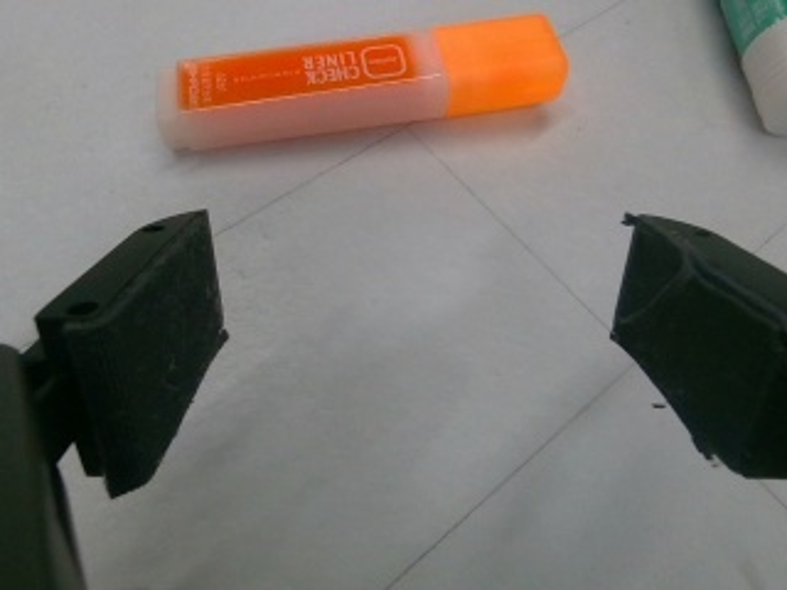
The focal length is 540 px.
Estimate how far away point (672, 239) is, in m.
0.085
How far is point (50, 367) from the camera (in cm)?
6.8
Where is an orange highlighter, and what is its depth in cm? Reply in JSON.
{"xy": [453, 70], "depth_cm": 14.8}
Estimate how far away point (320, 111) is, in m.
0.147
